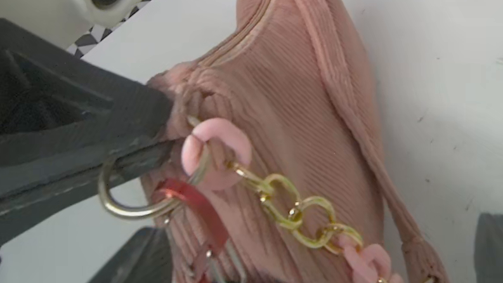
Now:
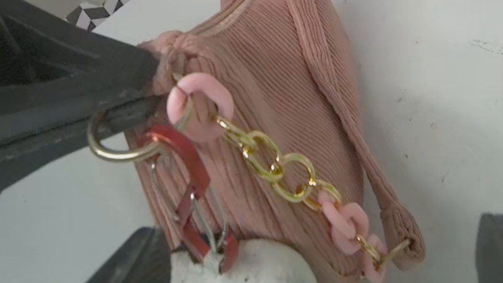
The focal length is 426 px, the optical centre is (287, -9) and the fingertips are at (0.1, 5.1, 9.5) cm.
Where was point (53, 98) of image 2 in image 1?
[63, 148]
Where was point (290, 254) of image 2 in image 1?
out of view
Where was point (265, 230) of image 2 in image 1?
[282, 275]
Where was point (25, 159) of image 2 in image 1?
[34, 208]
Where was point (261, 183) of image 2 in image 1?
[279, 229]
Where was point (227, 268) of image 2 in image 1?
out of view
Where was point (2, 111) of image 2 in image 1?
[10, 162]
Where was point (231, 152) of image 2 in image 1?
[248, 197]
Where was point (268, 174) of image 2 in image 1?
[287, 222]
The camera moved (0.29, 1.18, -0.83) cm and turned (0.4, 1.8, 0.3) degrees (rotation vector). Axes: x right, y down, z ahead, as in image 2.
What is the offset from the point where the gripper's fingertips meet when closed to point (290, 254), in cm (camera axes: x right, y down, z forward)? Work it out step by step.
Match in image 1: out of view, so can't triangulate
Depth by eye: about 15.8 cm
Right of the camera: about 0.0 cm
Down from the camera: about 9.1 cm
From the fingertips = (right, down, depth) - fingertips = (0.0, 9.1, 15.8) - (0.1, 5.1, 9.5) = (-0.1, 4.0, 6.3) cm
If I closed now, would that point be between the fingertips? no
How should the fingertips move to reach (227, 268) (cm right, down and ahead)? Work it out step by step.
Match in image 1: out of view, so can't triangulate
Depth by eye: about 14.9 cm
Right of the camera: about -2.2 cm
Down from the camera: about 9.1 cm
From the fingertips = (right, down, depth) - fingertips = (-2.2, 9.1, 14.9) - (0.1, 5.1, 9.5) = (-2.3, 4.0, 5.4) cm
If I closed now, would that point be between the fingertips? no
